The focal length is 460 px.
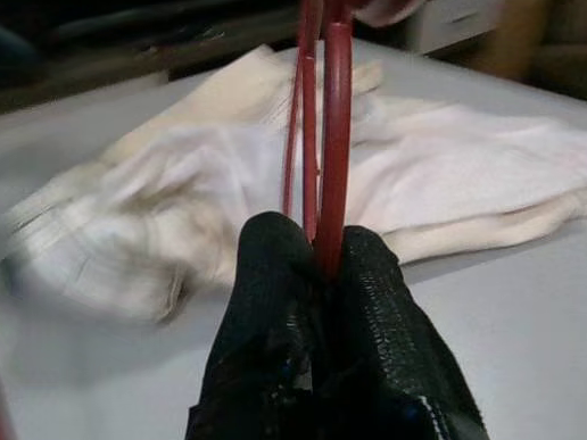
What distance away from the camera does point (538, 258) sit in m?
0.340

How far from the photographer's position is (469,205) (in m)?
0.369

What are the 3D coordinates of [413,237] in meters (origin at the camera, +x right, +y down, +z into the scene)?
(0.089, 0.013, 0.351)

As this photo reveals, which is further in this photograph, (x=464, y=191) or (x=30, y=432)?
(x=464, y=191)

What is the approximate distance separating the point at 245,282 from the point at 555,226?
1.183 feet

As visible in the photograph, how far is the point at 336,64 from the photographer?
0.073 metres

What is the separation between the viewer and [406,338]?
0.064 metres

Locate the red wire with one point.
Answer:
[325,125]

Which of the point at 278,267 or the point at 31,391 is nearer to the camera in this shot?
the point at 278,267

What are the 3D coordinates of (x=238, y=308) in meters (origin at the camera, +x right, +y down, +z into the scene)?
(-0.008, 0.013, 0.068)

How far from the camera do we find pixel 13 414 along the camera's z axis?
0.260 m

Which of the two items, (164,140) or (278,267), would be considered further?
(164,140)

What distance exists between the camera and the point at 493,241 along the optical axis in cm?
35.2

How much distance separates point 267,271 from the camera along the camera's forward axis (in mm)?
72

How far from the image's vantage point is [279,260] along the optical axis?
0.074 meters

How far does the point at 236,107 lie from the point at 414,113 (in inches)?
7.93

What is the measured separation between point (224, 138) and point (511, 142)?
272 millimetres

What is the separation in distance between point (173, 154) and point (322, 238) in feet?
0.938
